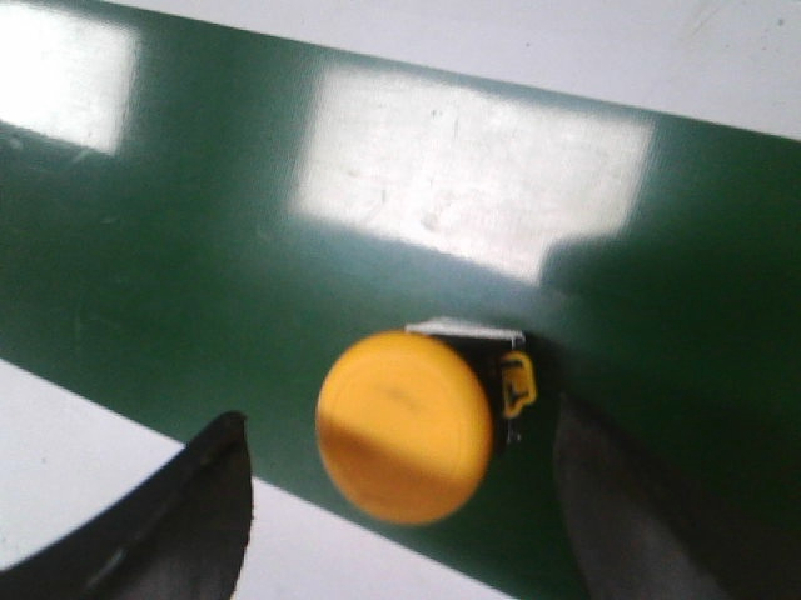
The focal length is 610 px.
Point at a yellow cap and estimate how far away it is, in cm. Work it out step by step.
Pixel: (404, 421)
Edge pixels: (404, 333), (404, 523)
Apparent size = 523 - 333 = 190 px
True size ≈ 4.0 cm
Depth = focal length × true size / apparent size = 610 × 4.0 / 190 = 12.8 cm
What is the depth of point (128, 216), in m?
0.239
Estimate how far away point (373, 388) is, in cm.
13.5
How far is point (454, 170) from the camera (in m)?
0.196
